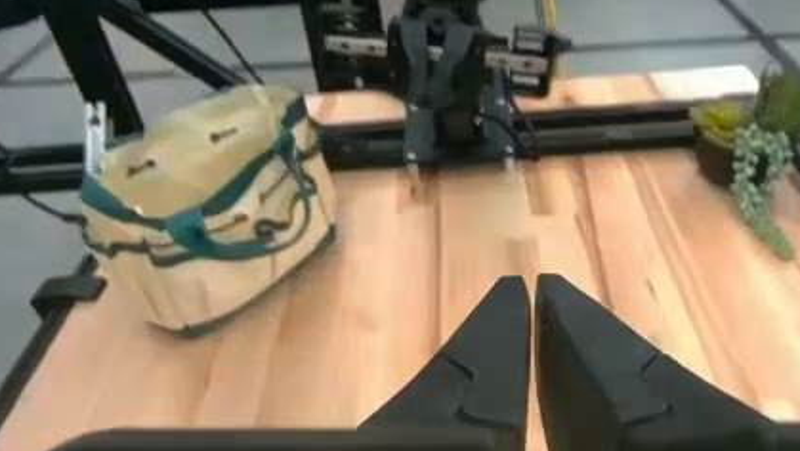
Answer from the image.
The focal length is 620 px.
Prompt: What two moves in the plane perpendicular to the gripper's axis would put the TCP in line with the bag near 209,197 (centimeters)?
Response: 20.3 centimeters to the left, then 10.4 centimeters down.

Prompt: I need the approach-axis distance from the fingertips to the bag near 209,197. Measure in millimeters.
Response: About 321 millimeters.

